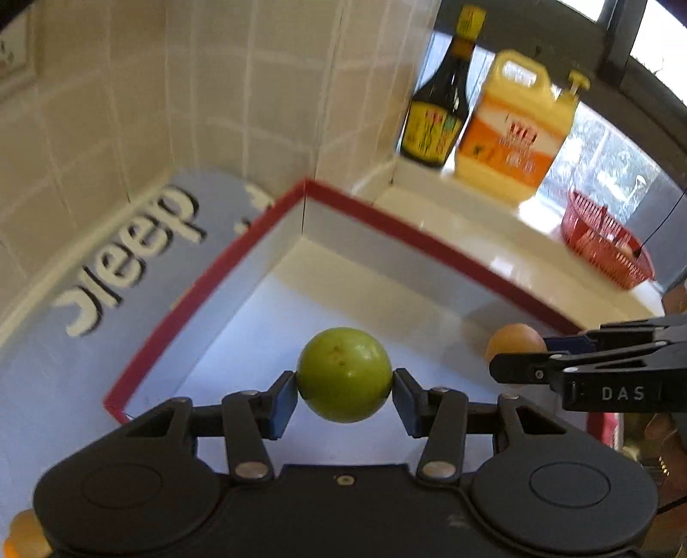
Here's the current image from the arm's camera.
[INFO] the red-rimmed box seen at (434, 245) camera distance: 24 centimetres
[INFO] point (442, 422) ↔ the green fruit seen at (345, 374) distance: 5 centimetres
